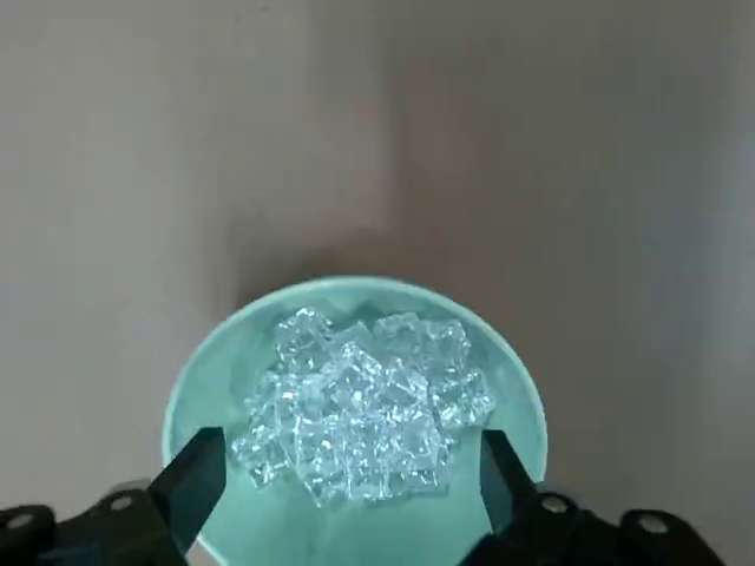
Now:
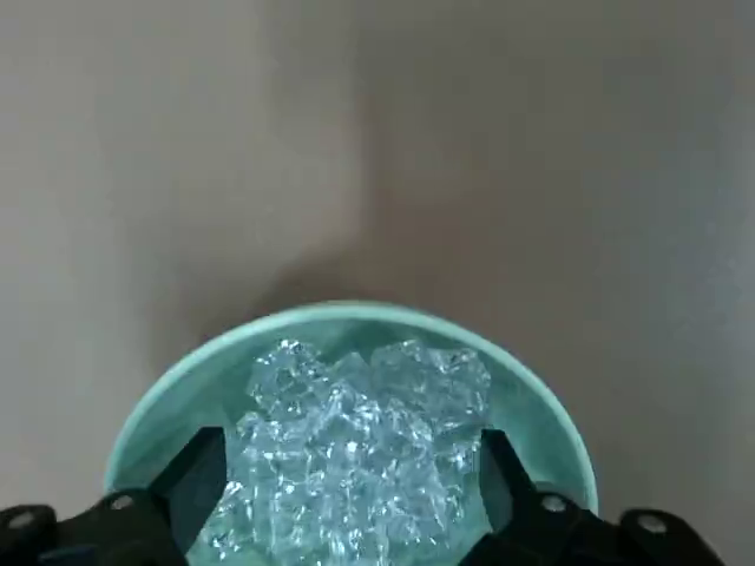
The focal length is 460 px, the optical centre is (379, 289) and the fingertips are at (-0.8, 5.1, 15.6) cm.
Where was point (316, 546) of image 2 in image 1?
[332, 472]
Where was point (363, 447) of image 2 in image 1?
[368, 395]
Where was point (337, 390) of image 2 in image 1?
[349, 349]
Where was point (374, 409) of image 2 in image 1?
[376, 366]
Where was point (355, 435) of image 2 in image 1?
[362, 384]
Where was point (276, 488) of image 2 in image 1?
[297, 427]
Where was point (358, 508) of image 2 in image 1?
[365, 444]
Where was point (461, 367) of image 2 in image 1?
[447, 336]
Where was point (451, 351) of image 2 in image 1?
[440, 323]
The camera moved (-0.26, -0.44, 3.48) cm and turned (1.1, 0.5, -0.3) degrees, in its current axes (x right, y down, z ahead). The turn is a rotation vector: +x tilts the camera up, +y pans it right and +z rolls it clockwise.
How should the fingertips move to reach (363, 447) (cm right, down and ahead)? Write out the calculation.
Match in image 1: (368, 395)
Lens distortion: small
Corrected for the turn = (368, 395) rotated by (-1.1, -0.5, 0.3) degrees = (363, 404)
Disparity in y = 404 − 447 = -43 px
Pixels from centre = 404 − 289 = 115 px
Depth = (focal length × move down − pixels from centre × move ahead) / disparity = (460 × (-0.44) − 115 × 3.48) / (-43) = (-202.4 − 400.2) / (-43) = -602.6 / (-43) = 14.0 cm
Right of the camera = (x − centre x) × depth / focal length = (363 − 379) × 14.0 / 460 = -0.5 cm
Down from the camera = (y − centre y) × depth / focal length = (447 − 289) × 14.0 / 460 = 4.8 cm
Offset = (right, down, depth) − fingertips = (-0.5, 4.8, 14.0) − (-0.8, 5.1, 15.6) = (0.3, -0.3, -1.6) cm
Between the fingers? yes
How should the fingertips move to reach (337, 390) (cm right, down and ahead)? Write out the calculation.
Match in image 1: (349, 349)
Lens distortion: small
Corrected for the turn = (349, 349) rotated by (-1.1, -0.5, 0.3) degrees = (345, 358)
Disparity in y = 358 − 390 = -32 px
Pixels from centre = 358 − 289 = 69 px
Depth = (focal length × move down − pixels from centre × move ahead) / disparity = (460 × (-0.44) − 69 × 3.48) / (-32) = (-202.4 − 240.12) / (-32) = -442.52 / (-32) = 13.8 cm
Right of the camera = (x − centre x) × depth / focal length = (337 − 379) × 13.8 / 460 = -1.3 cm
Down from the camera = (y − centre y) × depth / focal length = (390 − 289) × 13.8 / 460 = 3.0 cm
Offset = (right, down, depth) − fingertips = (-1.3, 3.0, 13.8) − (-0.8, 5.1, 15.6) = (-0.5, -2.1, -1.8) cm
Between the fingers? no
